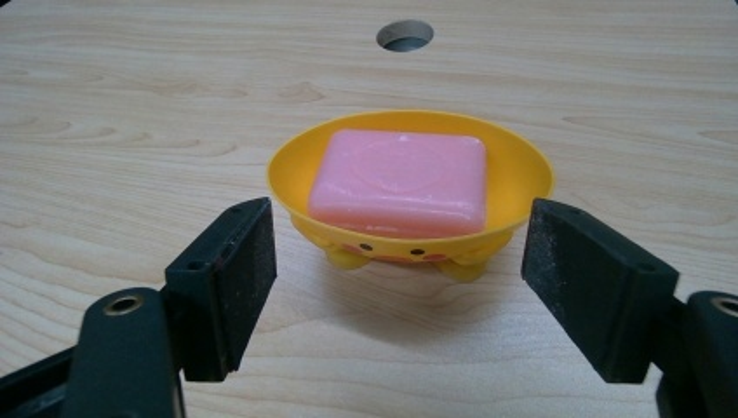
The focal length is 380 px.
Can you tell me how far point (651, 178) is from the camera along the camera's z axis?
213 mm

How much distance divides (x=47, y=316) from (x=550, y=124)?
0.326 meters

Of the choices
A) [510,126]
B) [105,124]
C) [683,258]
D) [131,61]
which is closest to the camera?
[683,258]

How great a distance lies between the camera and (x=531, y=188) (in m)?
0.166

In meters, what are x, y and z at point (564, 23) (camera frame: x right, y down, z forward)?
(0.161, -0.151, 0.307)

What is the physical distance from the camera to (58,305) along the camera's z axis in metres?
0.218

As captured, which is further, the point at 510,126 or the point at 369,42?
the point at 369,42

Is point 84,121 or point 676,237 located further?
point 84,121

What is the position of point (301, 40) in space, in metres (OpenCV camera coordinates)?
(-0.061, -0.154, 0.347)

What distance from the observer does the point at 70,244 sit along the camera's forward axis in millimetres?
243

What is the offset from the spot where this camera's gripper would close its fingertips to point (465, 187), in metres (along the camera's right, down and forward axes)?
(0.032, -0.016, 0.048)

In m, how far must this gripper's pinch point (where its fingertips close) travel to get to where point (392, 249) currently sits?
0.042

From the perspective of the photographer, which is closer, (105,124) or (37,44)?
(105,124)

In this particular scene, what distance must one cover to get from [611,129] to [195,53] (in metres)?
0.356

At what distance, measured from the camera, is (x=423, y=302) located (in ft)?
0.621

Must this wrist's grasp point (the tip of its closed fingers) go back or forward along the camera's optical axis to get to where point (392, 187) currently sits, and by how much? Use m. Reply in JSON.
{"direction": "forward", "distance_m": 0.052}

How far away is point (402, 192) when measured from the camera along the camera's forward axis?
16.2 cm

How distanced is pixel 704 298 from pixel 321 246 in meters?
0.136

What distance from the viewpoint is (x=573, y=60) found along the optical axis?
28.0 cm

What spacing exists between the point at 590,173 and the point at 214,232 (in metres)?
0.216

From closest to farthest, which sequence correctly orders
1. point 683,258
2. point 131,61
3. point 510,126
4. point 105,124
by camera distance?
point 683,258
point 510,126
point 105,124
point 131,61

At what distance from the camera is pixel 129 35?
398mm

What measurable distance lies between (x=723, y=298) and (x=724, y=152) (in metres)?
0.215

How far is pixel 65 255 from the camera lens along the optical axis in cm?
23.9

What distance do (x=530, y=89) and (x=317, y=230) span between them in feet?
0.648

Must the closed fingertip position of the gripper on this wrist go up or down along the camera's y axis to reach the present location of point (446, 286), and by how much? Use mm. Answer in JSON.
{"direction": "down", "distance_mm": 33}

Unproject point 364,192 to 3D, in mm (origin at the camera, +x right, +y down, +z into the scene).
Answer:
(-2, -7, 164)
